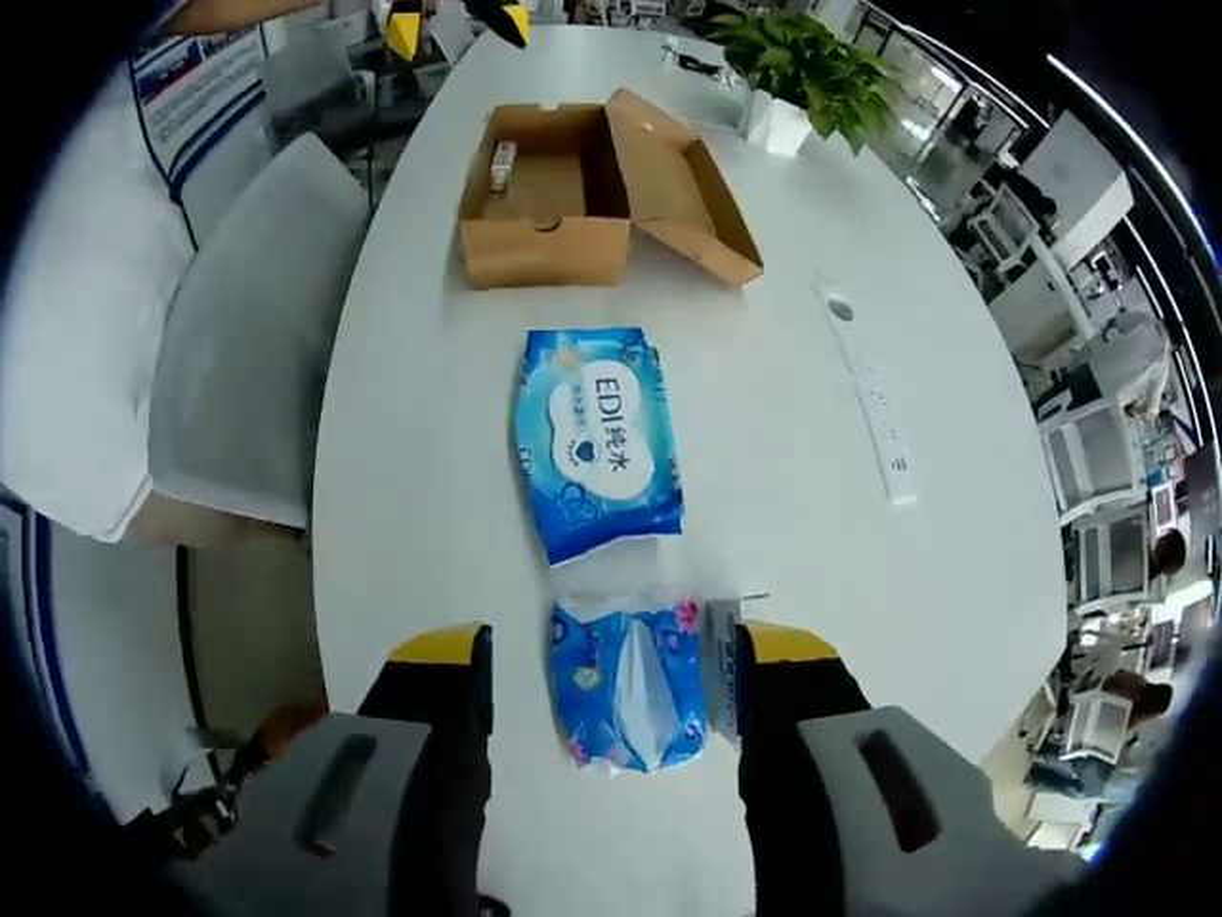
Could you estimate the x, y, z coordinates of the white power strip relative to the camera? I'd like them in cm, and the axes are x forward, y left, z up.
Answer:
(44.0, -30.7, 16.4)
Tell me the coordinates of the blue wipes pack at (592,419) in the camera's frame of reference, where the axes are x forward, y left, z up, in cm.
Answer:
(30.5, 1.6, 2.5)
